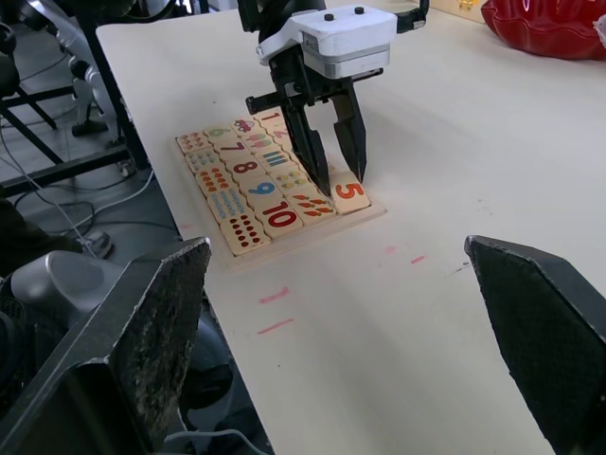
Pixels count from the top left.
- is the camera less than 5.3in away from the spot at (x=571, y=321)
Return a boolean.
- True
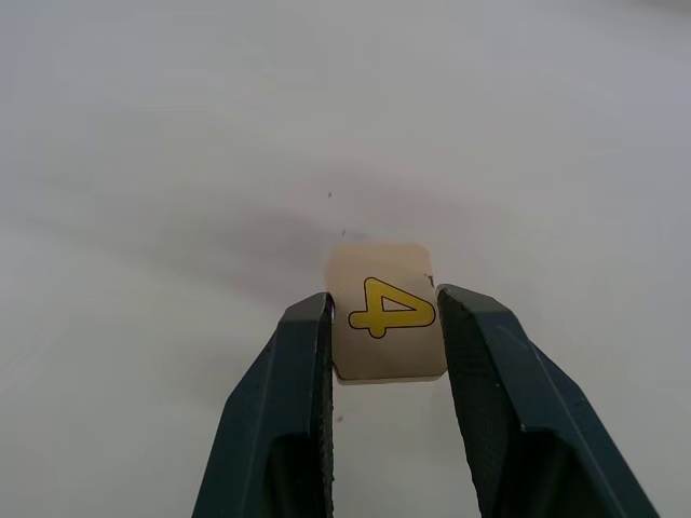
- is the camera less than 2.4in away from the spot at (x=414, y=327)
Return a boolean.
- False
